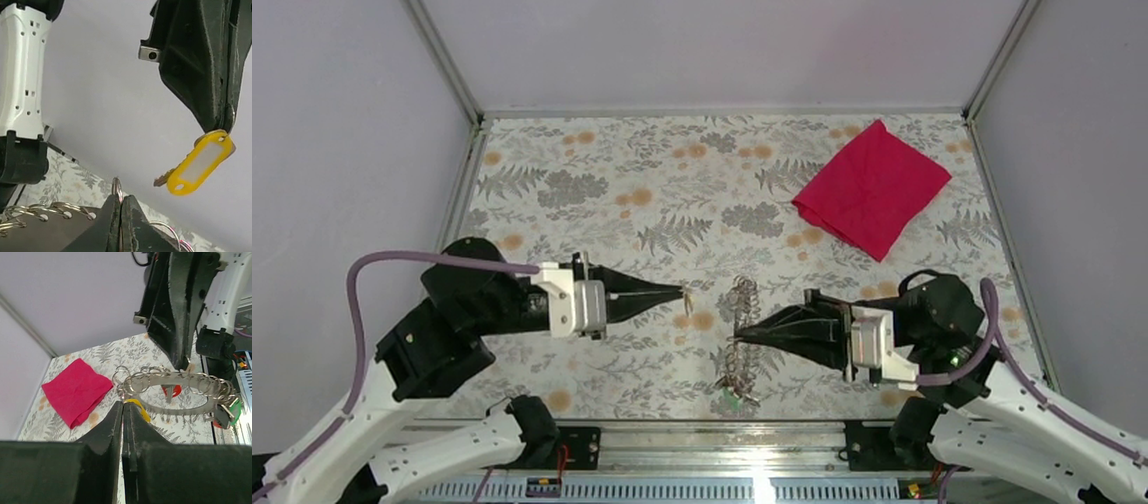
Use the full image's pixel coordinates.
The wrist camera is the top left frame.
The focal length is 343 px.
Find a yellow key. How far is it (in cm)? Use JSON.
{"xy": [200, 166], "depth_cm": 19.3}
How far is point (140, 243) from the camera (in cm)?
9.1
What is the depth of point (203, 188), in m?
0.909
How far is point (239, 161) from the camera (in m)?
0.855
